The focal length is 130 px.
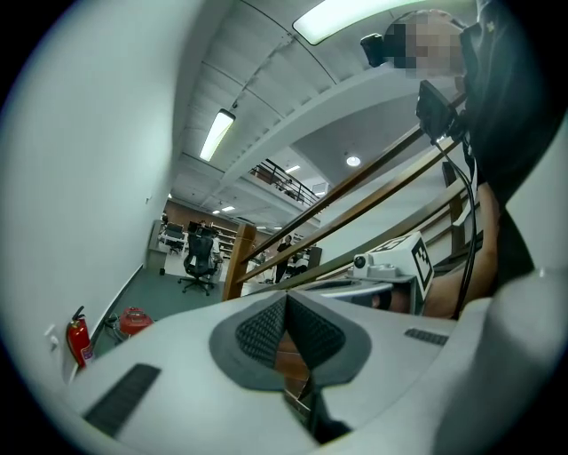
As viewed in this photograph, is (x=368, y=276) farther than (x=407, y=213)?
No

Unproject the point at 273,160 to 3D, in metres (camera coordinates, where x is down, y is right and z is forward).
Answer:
(-2.227, -0.356, 4.242)

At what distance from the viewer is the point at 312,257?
2330 millimetres

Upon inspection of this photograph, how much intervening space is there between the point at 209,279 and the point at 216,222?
384.5 cm

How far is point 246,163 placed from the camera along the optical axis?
2239 mm

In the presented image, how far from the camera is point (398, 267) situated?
11.9 cm

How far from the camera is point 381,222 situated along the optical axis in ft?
5.593

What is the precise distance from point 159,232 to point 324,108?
3.489 metres

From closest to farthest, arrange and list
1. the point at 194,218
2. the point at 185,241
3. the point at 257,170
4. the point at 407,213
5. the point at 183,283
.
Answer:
the point at 407,213 < the point at 183,283 < the point at 257,170 < the point at 185,241 < the point at 194,218

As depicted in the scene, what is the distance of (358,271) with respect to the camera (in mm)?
158

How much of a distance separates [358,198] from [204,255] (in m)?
2.833

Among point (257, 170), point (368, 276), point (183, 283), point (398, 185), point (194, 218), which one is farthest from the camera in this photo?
point (194, 218)

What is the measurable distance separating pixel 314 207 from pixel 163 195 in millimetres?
3283

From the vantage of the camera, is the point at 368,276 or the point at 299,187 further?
the point at 299,187

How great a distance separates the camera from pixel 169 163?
188.7cm

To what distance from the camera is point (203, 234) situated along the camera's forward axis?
82.54 inches

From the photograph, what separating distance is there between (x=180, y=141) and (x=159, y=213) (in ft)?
5.696

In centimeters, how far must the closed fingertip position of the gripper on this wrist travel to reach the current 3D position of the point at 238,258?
133.0

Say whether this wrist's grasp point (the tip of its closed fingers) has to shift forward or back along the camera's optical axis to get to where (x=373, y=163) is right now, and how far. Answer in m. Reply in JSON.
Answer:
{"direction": "forward", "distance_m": 0.507}

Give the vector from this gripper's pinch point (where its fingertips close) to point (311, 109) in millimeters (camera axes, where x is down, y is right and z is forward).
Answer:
(-1192, 252, 941)

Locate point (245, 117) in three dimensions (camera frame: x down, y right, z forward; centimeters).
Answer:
(-143.3, -51.3, 144.5)

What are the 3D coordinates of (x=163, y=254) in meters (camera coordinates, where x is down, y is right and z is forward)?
(0.601, -2.562, 2.250)

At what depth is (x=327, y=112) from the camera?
3.399 feet

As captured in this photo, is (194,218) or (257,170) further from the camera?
(194,218)

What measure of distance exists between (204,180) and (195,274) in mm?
2883

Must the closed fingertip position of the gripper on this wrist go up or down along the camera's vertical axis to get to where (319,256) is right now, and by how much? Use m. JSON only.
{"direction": "down", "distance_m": 0.482}

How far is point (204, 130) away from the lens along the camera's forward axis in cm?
169.4
